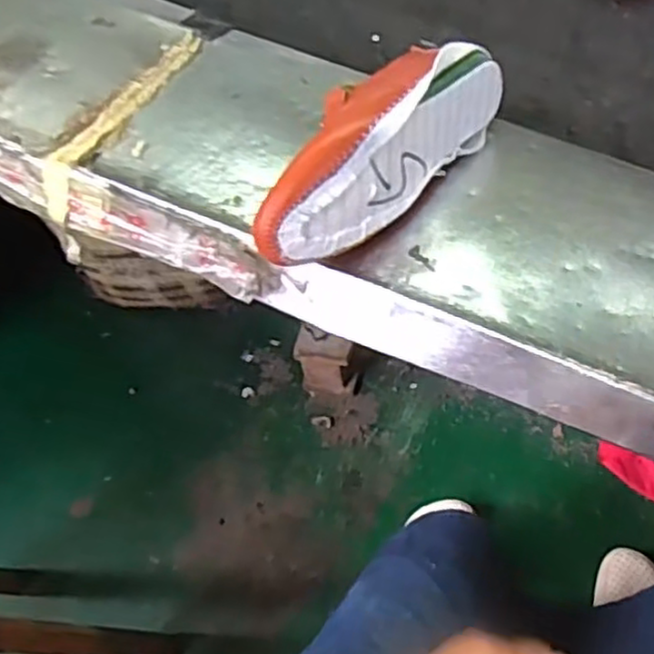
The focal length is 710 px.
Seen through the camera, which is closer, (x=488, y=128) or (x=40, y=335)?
(x=488, y=128)

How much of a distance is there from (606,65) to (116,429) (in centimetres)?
95.9

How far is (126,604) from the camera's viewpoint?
110.2 cm

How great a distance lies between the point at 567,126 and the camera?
69.6cm

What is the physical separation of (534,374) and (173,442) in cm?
88.1

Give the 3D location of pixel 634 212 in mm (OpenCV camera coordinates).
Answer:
(259, -96, 567)

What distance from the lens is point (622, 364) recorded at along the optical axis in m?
0.48

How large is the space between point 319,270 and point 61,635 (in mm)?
539

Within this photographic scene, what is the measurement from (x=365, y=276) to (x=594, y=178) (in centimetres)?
22.4

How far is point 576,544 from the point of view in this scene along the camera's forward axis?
42.15 inches

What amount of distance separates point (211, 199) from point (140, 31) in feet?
0.80

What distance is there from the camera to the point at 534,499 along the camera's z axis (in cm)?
113.5

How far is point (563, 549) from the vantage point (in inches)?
42.14

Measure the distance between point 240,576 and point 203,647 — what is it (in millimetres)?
112

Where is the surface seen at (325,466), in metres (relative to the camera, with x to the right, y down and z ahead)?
(0.007, 0.243, 1.229)

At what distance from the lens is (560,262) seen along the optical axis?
0.54m

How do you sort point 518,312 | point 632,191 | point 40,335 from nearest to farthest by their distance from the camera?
1. point 518,312
2. point 632,191
3. point 40,335

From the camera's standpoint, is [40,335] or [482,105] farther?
[40,335]

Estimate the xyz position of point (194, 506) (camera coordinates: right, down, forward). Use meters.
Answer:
(-0.203, 0.297, 1.205)

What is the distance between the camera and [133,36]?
0.77 meters

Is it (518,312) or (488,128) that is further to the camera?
(488,128)

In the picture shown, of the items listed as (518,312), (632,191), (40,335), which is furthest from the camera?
(40,335)

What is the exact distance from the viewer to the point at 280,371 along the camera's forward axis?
1.35 meters
